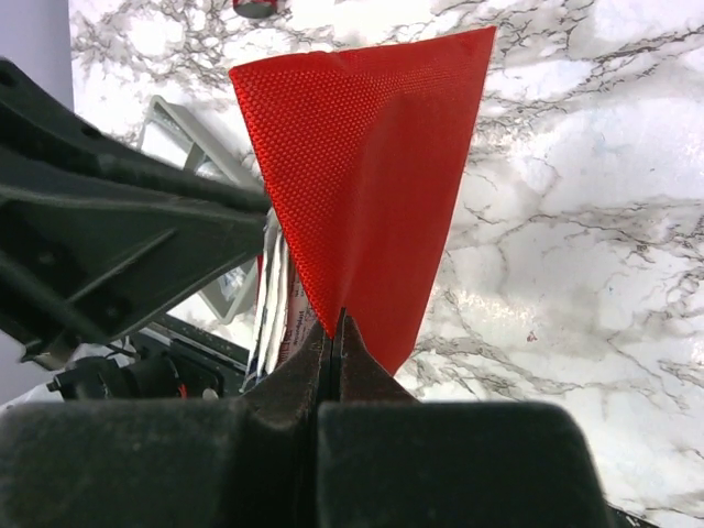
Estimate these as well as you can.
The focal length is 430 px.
Which of the surface at column 96, row 233 and the surface at column 296, row 133 is the camera farther from?
[A] the surface at column 96, row 233 [B] the surface at column 296, row 133
Answer:
[A] the surface at column 96, row 233
What depth would a depth sensor at the camera report for the surface at column 118, row 194?
[A] 5.7 inches [B] 9.6 inches
Answer:
[A] 5.7 inches
Pick the farther one: the surface at column 198, row 229 or the surface at column 37, row 382.
[A] the surface at column 198, row 229 [B] the surface at column 37, row 382
Answer:
[B] the surface at column 37, row 382
what depth is the surface at column 358, row 245 at
[A] 5.3 inches [B] 3.4 inches [C] 8.4 inches
Answer:
[A] 5.3 inches
